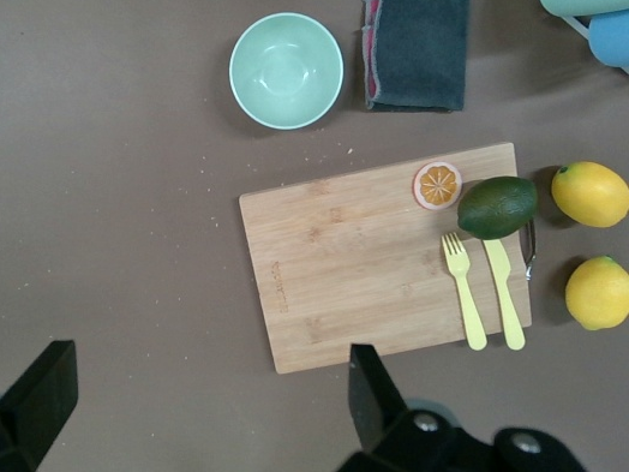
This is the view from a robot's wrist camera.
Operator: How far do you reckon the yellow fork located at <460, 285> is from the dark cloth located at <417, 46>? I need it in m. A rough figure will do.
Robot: 0.29 m
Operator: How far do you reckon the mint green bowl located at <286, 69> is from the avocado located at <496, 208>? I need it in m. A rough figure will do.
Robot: 0.27 m
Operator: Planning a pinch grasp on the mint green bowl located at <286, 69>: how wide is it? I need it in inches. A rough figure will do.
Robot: 5 in
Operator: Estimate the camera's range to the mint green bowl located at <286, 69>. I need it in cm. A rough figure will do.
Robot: 52 cm
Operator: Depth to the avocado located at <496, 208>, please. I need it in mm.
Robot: 492 mm
